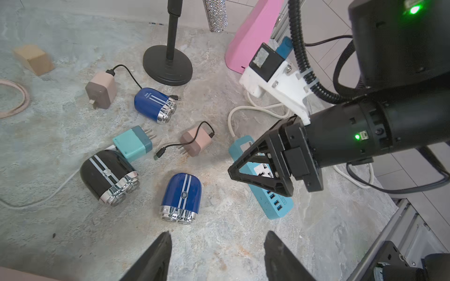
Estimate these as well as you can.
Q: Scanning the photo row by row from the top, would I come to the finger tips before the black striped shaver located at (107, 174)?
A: No
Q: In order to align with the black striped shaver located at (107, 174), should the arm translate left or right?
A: Left
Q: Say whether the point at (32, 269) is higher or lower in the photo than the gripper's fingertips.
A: Lower
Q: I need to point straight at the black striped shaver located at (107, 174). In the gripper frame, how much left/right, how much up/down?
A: Left: 150 mm, down: 39 mm
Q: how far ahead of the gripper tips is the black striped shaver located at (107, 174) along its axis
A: About 114 mm
